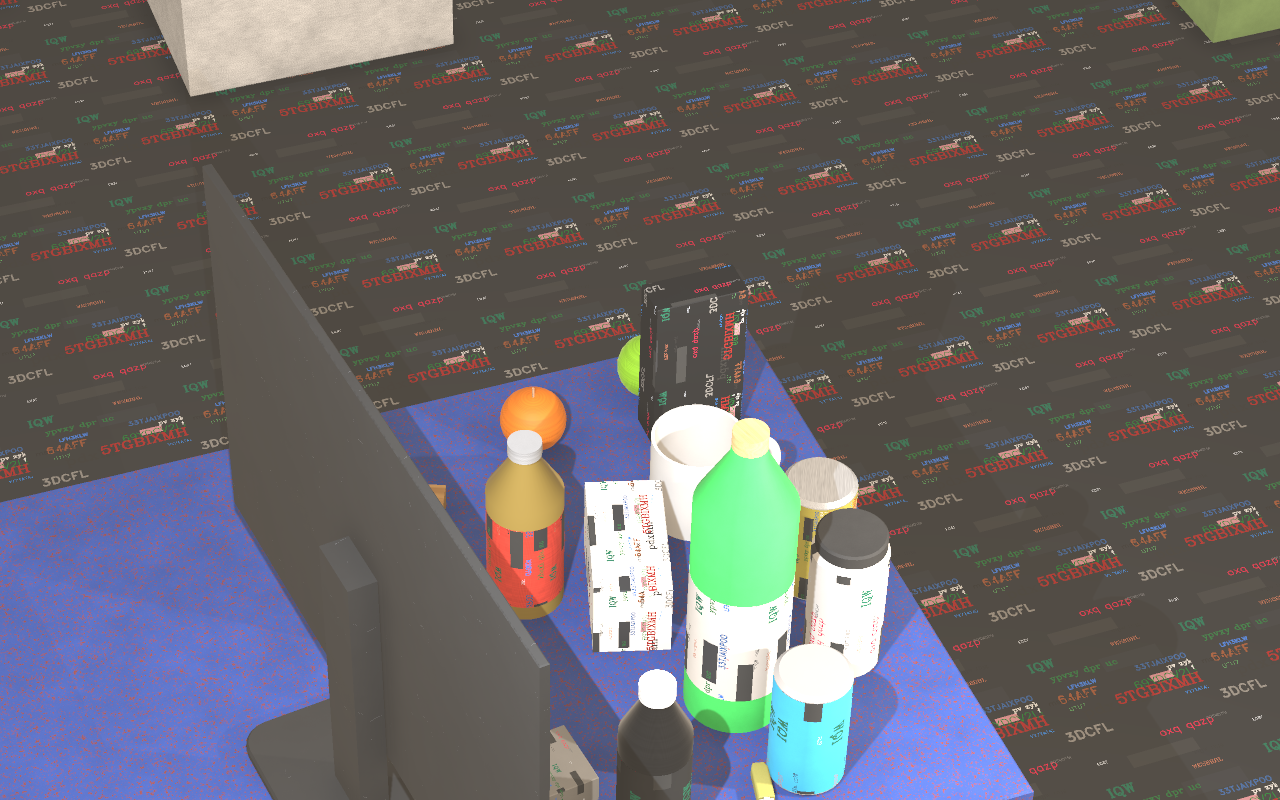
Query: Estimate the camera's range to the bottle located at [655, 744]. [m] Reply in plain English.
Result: Looks like 2.34 meters.
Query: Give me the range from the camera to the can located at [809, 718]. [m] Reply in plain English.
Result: The can located at [809, 718] sits about 2.42 meters away.
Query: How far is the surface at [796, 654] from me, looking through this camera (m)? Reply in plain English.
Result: Estimated at 2.45 meters.
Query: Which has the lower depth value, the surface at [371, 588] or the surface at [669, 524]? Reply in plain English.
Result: The surface at [371, 588] is closer to the camera.
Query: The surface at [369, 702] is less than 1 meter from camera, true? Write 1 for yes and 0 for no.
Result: 0
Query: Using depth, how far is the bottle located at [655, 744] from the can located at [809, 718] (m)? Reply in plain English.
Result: Straight line: 0.15 meters.
